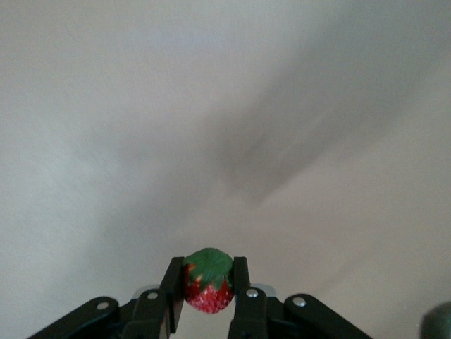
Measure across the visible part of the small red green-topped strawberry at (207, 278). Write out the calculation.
Real size ≈ 3.3 cm
Edges: (207, 248), (209, 313)
Apparent size = √((209 − 207)² + (313 − 248)²) = 65 px
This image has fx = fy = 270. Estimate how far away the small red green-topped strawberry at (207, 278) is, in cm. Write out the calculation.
Distance from the camera = focal length × real size ÷ apparent size = 270 × 3.3 ÷ 65 = 13.7 cm
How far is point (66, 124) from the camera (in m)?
0.193
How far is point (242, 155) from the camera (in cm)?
21.1
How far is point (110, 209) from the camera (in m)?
0.219
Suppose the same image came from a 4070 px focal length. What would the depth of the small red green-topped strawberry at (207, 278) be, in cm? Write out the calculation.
Distance from the camera = focal length × real size ÷ apparent size = 4070 × 3.3 ÷ 65 = 206.6 cm
